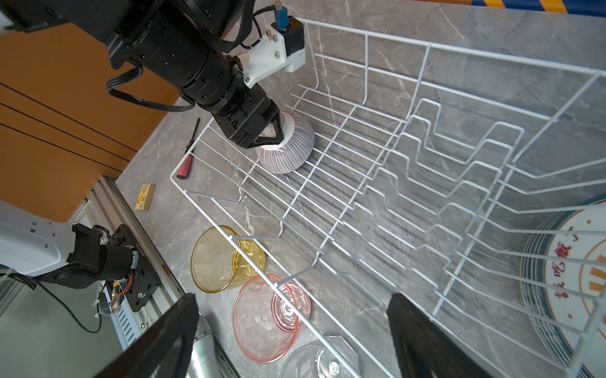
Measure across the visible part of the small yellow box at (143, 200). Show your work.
True span ~ 6.0 cm
Edges: (141, 210), (148, 184)
Apparent span = sqrt((148 - 141)**2 + (210 - 184)**2) = 27 px
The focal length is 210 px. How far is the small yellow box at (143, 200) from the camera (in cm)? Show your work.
Depth = focal length * true span / apparent span = 210 * 6.0 / 27 = 46.7 cm
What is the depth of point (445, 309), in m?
0.26
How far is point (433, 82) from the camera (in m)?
0.36
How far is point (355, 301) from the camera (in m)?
0.29
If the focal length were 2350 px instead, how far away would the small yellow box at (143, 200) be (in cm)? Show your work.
Depth = focal length * true span / apparent span = 2350 * 6.0 / 27 = 522.2 cm
